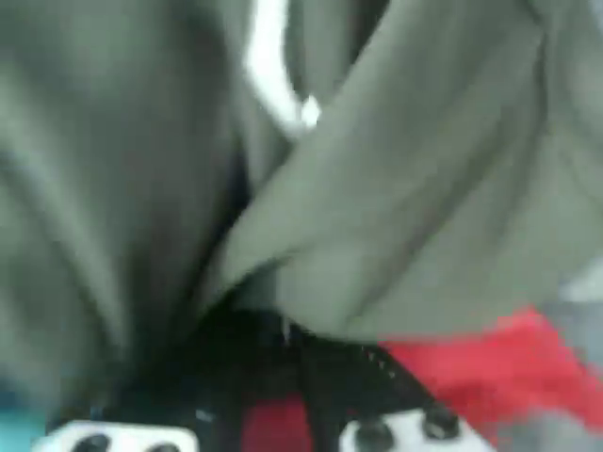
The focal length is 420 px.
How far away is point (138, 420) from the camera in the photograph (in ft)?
0.26

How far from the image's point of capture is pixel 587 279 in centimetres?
13.4

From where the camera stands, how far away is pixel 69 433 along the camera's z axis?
0.237ft

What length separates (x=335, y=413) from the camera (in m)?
0.08

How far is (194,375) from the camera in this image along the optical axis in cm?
9.3

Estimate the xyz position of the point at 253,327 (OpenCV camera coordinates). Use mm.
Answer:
(-12, 26, 112)

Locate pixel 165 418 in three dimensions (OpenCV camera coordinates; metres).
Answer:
(-0.025, 0.036, 0.081)

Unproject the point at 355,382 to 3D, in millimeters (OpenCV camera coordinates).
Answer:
(12, 33, 92)

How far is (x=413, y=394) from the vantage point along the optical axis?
3.42 inches

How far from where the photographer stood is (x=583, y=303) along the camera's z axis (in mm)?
139

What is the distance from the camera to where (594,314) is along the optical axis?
5.55 inches

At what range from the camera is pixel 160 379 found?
9.1 centimetres
